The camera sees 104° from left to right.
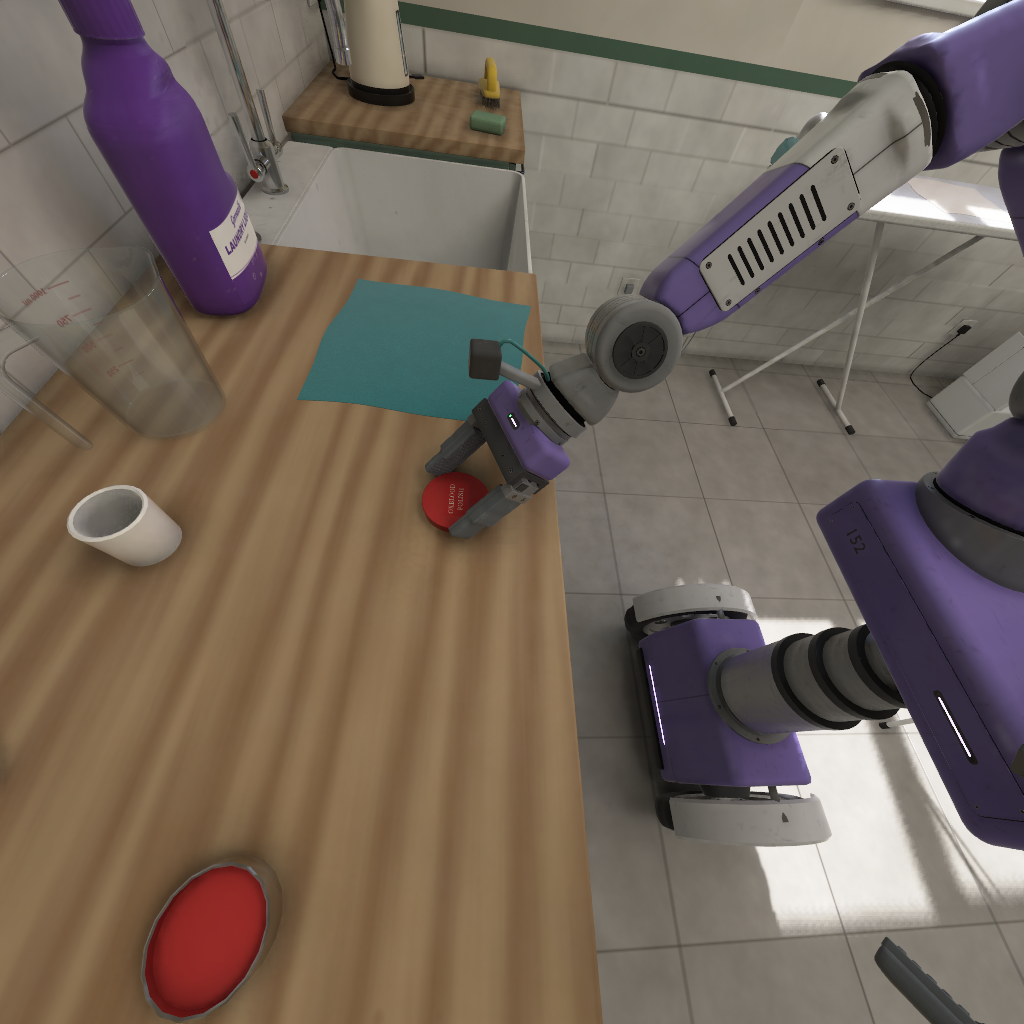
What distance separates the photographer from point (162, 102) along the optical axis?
0.404 m

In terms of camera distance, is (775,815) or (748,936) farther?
(748,936)

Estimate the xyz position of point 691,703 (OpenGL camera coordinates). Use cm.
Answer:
(42.2, -45.0, -92.8)

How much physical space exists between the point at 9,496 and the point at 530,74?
5.689 feet

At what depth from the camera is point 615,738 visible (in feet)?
3.743

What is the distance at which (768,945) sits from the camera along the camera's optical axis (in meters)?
0.946

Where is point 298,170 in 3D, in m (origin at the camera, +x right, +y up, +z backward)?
(-0.489, 0.783, -0.905)

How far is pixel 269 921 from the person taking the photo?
24.2 centimetres

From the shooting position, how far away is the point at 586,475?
163.9 cm

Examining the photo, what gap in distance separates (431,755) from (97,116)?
67.4cm

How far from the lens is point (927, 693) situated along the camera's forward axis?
1.383 feet

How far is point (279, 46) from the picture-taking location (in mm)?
938

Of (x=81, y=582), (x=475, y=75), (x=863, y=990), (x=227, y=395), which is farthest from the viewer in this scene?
(x=475, y=75)

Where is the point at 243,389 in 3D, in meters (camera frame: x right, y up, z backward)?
(-0.333, 0.152, -0.490)

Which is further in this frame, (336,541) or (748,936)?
(748,936)

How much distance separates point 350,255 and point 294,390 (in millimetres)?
334

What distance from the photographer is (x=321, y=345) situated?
1.793ft

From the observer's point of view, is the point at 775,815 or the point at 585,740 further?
the point at 585,740

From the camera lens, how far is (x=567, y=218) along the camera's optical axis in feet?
5.281

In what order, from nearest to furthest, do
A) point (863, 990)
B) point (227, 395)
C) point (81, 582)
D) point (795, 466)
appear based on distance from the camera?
point (81, 582) → point (227, 395) → point (863, 990) → point (795, 466)

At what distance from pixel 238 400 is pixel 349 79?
1.231 meters

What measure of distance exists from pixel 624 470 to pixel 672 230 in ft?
3.349

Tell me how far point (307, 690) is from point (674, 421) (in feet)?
6.223
